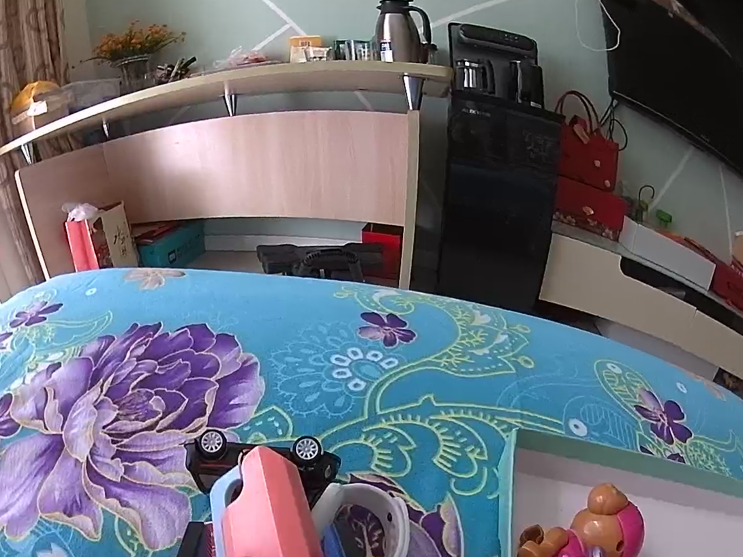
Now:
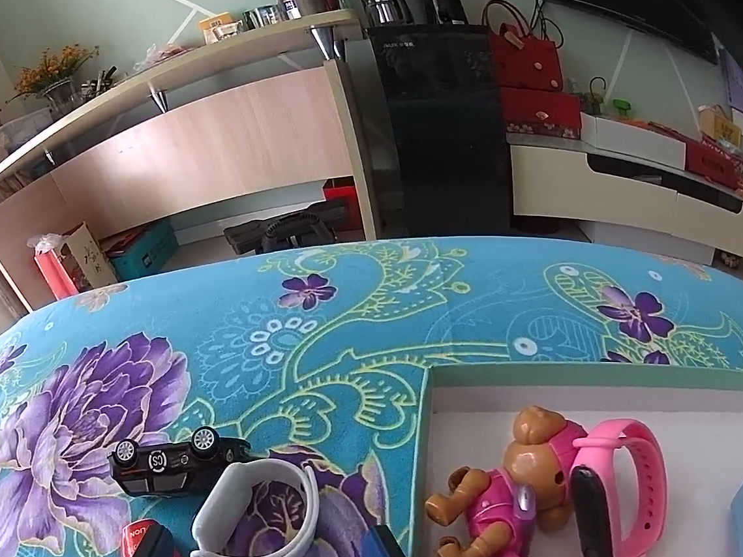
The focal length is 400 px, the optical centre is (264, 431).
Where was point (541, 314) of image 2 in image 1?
[590, 401]
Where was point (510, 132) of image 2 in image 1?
[555, 220]
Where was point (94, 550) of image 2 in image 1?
[141, 543]
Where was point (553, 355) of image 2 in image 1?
[599, 440]
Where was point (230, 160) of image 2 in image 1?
[281, 179]
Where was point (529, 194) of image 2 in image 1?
[557, 283]
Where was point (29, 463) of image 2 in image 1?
[59, 428]
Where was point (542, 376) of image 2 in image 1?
[599, 456]
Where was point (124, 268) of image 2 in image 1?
[149, 258]
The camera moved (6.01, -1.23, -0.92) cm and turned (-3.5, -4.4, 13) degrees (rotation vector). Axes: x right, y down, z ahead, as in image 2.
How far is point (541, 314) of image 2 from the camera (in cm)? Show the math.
Match in image 1: (590, 401)
Lens distortion: too large to triangulate
Estimated depth ≈ 20.1 cm
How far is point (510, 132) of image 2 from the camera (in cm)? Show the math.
Match in image 1: (555, 220)
Lens distortion: too large to triangulate
Estimated depth ≈ 77.8 cm
